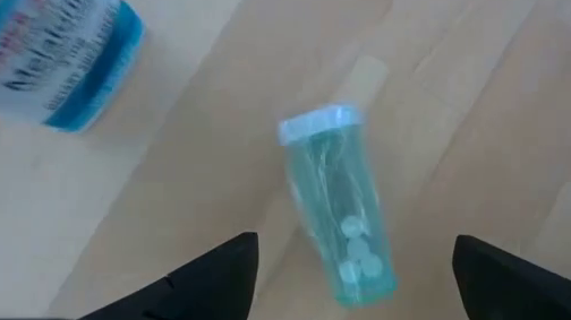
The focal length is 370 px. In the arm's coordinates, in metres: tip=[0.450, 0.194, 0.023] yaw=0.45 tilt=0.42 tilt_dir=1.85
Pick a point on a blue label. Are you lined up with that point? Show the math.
Blue label: pixel (43, 51)
Where the gripper would land: (349, 248)
Offset right in the image ≈ -0.080 m
Offset up in the image ≈ 0.052 m
Image right, in the arm's axes = (cos(yaw), sin(yaw)) = (cos(0.45), sin(0.45)) = (0.900, 0.435)
Image up, in the arm's axes = (-sin(yaw), cos(yaw)) = (-0.435, 0.900)
Move = offset right × image right + offset up × image up = -0.080 × (0.900, 0.435) + 0.052 × (-0.435, 0.900) = (-0.095, 0.012) m
Goal = tip + move = (0.450, 0.194) + (-0.095, 0.012) = (0.355, 0.206) m
Distance to move = √((-0.095)² + 0.012²) = 0.096 m
Lined up (within 0.02 m)? 0.096 ≥ 0.02, so no
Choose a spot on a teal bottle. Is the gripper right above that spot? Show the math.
Teal bottle: pixel (335, 204)
Where the gripper would land: (349, 248)
Offset right in the image ≈ -0.005 m
Offset up in the image ≈ 0.016 m
Image right, in the arm's axes = (cos(yaw), sin(yaw)) = (cos(0.45), sin(0.45)) = (0.900, 0.435)
Image up, in the arm's axes = (-sin(yaw), cos(yaw)) = (-0.435, 0.900)
Move = offset right × image right + offset up × image up = -0.005 × (0.900, 0.435) + 0.016 × (-0.435, 0.900) = (-0.011, 0.012) m
Goal = tip + move = (0.450, 0.194) + (-0.011, 0.012) = (0.439, 0.206) m
Distance to move = √((-0.011)² + 0.012²) = 0.016 m
Lined up (within 0.02 m)? 0.016 < 0.02, so yes
